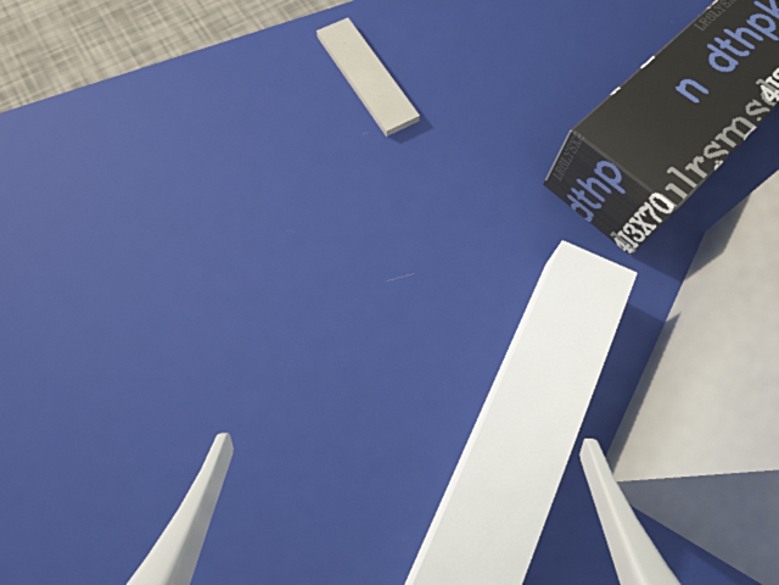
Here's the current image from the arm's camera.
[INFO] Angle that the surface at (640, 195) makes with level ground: 90°
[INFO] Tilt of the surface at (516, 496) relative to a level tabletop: 0°
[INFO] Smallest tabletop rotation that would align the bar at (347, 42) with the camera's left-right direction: 60°
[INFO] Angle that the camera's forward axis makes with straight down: 21°
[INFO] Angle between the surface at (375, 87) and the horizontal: 0°
